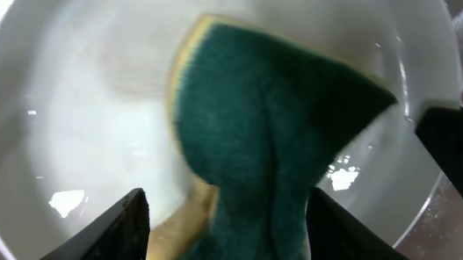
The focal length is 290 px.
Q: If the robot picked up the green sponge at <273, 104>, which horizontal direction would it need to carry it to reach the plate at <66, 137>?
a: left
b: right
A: a
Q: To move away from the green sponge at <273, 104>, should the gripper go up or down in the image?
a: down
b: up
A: a
